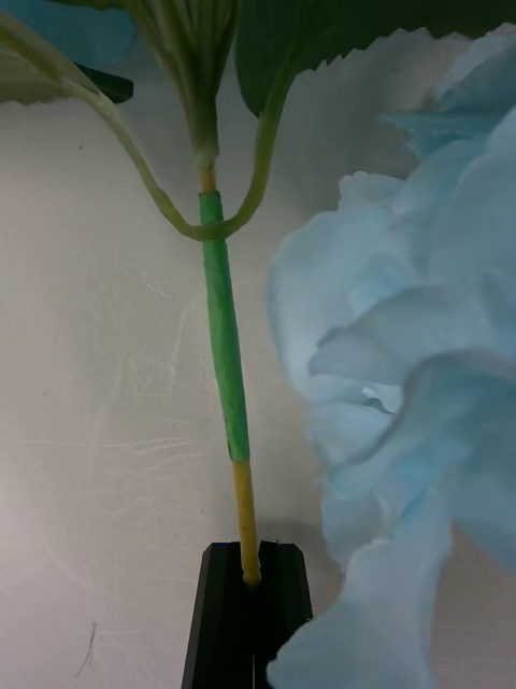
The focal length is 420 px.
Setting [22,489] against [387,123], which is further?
[22,489]

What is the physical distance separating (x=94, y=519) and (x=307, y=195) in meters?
0.106

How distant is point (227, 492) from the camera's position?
0.111 metres

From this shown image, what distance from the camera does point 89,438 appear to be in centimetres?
11.7

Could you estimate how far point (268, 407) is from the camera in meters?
0.107

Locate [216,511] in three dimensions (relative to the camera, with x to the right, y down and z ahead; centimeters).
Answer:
(-1.0, 4.5, 11.3)

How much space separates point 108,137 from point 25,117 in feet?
0.083

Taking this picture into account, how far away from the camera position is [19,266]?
11.6 centimetres

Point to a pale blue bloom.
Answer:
(409,432)

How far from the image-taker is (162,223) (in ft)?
0.354

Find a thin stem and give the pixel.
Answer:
[225, 355]

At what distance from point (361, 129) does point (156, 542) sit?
0.119 meters

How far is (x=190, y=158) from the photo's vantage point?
0.343ft

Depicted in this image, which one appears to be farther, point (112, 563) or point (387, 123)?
point (112, 563)

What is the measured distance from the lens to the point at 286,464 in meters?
0.108

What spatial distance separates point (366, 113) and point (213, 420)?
83 millimetres

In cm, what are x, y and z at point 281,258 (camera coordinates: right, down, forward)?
(0.6, -2.0, 9.8)

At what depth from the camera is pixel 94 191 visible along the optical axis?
11.1 centimetres
